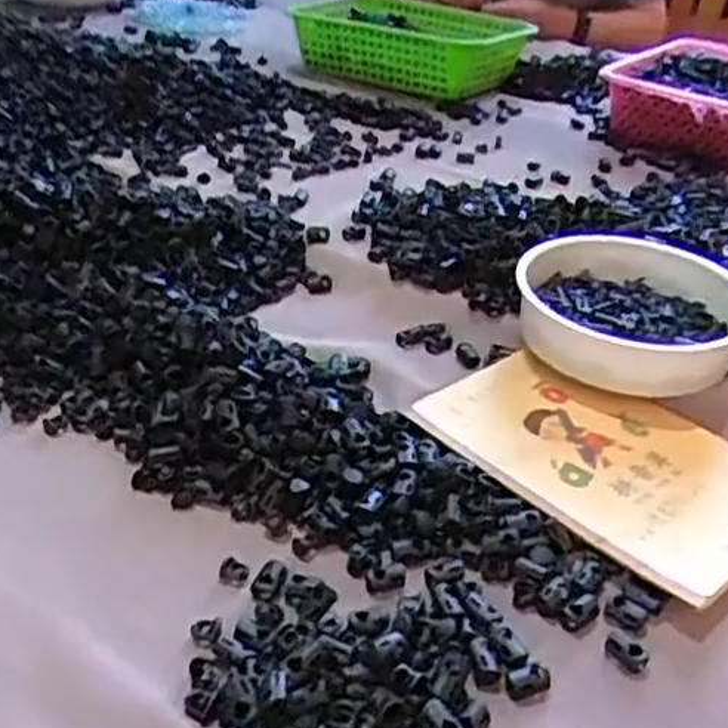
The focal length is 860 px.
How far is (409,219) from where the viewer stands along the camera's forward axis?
0.718m

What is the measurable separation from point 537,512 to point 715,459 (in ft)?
0.435

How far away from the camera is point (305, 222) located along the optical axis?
749mm

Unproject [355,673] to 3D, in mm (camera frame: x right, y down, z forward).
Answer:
(-3, 136, 379)

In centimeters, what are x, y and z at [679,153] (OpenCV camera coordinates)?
(34.8, -23.2, 93.4)

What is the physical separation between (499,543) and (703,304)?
0.973ft

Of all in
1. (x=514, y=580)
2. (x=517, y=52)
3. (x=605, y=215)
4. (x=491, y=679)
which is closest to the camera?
(x=491, y=679)

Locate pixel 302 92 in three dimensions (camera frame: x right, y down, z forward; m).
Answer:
(-0.075, -0.333, 1.049)

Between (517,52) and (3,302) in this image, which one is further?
(517,52)

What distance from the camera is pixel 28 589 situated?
1.407 ft

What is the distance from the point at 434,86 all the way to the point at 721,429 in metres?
0.678

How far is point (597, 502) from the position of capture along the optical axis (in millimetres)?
489

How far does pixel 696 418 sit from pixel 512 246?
0.201 m

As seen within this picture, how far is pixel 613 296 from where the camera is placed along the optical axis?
0.625 m

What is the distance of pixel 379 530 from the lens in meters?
0.459

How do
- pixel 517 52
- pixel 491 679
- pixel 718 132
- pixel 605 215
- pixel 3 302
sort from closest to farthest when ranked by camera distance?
1. pixel 491 679
2. pixel 3 302
3. pixel 605 215
4. pixel 718 132
5. pixel 517 52

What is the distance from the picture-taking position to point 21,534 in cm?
45.8

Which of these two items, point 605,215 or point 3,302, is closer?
point 3,302

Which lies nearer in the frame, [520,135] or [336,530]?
[336,530]

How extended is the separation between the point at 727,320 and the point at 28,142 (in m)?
0.634

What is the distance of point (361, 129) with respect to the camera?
96.4 cm

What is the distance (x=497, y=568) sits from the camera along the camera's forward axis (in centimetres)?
45.2

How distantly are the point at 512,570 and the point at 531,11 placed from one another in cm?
117.3
